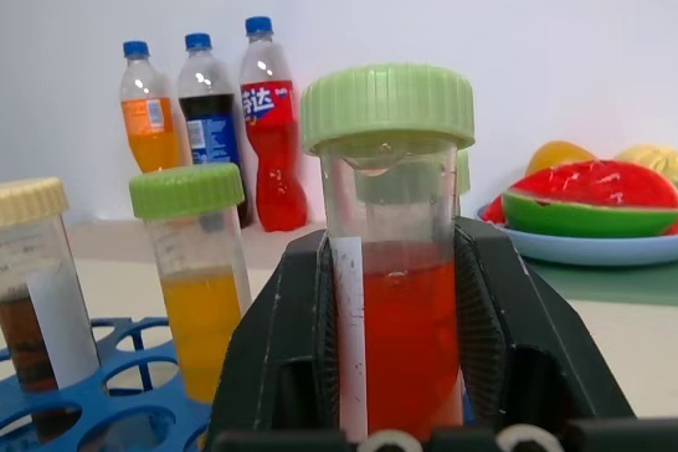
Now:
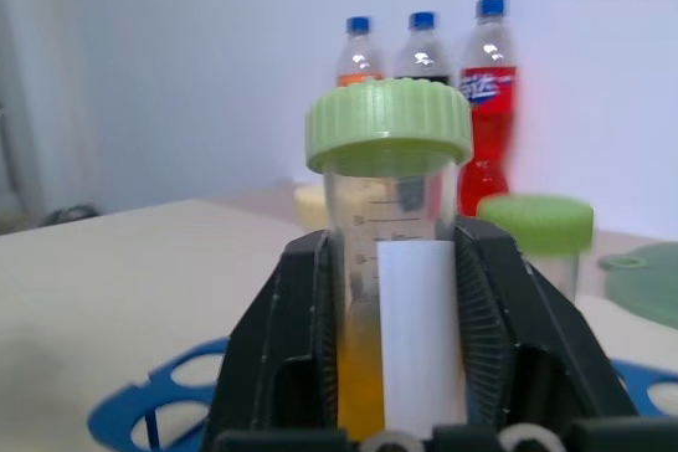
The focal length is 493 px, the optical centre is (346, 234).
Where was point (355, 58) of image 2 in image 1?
[138, 83]
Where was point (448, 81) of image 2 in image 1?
[232, 98]
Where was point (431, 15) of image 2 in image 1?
[206, 36]
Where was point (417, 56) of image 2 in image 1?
[198, 76]
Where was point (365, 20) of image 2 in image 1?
[142, 44]
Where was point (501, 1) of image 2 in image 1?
[267, 20]
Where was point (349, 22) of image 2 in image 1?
[125, 47]
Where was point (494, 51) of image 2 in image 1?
[268, 67]
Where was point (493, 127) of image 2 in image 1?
[279, 137]
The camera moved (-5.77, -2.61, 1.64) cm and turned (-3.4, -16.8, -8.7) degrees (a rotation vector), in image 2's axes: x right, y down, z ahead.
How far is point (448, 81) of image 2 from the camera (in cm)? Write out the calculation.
Match in image 1: (232, 98)
Lens distortion: small
With the camera's turn undone = (232, 98) rotated by (3.4, 16.8, 8.7) degrees = (401, 64)
Shift in x = 401 - 448 = -47 px
Pixels from centre = 401 - 346 = 55 px
Depth = (focal length * move right - pixels from centre * move ahead) / shift = (493 * (-5.77) - 55 * 1.64) / (-47) = (-2844.61 - 90.2) / (-47) = -2934.81 / (-47) = 62.4 cm
